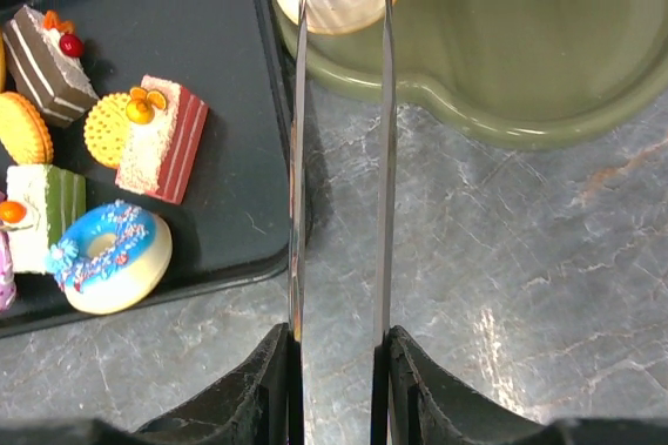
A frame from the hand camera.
check: width of the blue-iced doughnut located at <110, 257> < 0.1 m?
Answer: yes
how far is the blue-iced doughnut located at <110, 257> from the cake slice located at <157, 157> in real life
Round it. Tell me briefly.
Answer: 0.06 m
